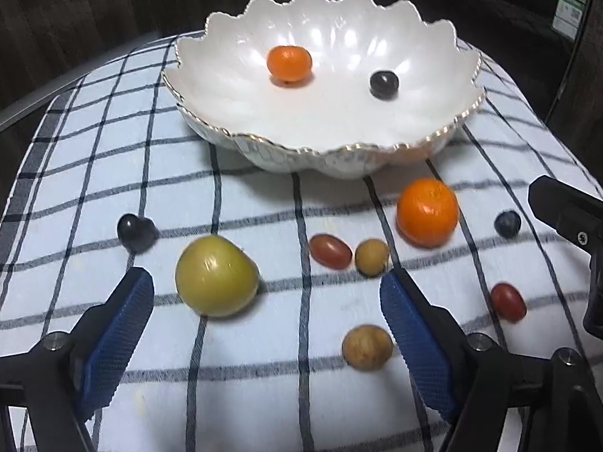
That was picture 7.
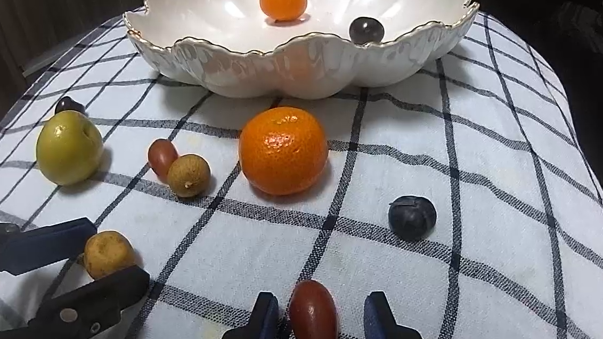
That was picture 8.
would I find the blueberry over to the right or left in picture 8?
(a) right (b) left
b
